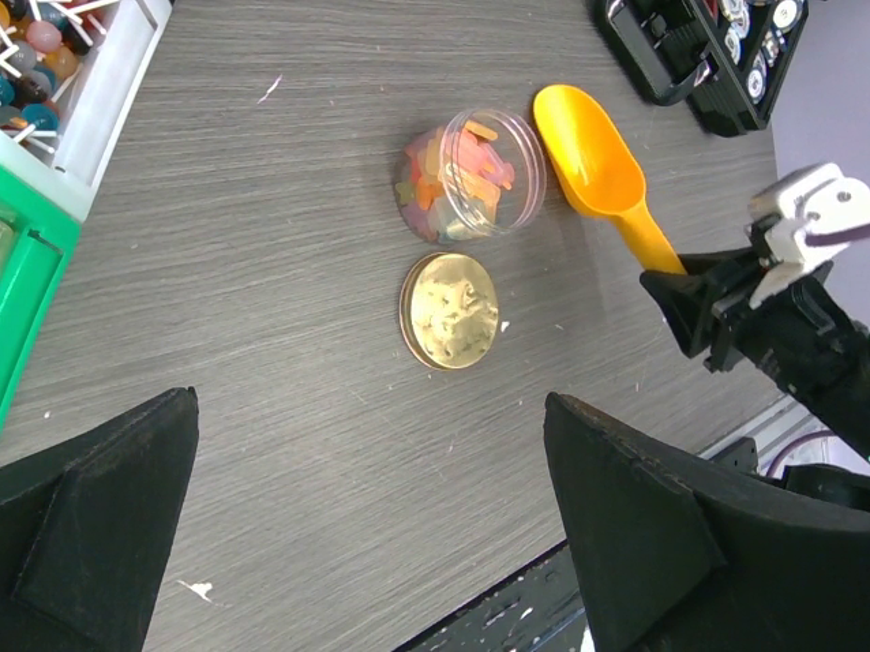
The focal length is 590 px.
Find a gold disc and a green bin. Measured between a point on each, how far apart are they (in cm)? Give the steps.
Gold disc: pixel (449, 313), depth ≈ 41.4 cm
Green bin: pixel (7, 352), depth ≈ 24.7 cm
Difference across the image ≈ 20.8 cm
Depth difference = 41.4 − 24.7 = 16.7 cm
Total distance = √(difference across the image² + depth difference²) = √(20.8² + 16.7²) = 26.7 cm
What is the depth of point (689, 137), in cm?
61.7
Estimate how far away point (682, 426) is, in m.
0.601
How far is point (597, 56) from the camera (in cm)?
53.2
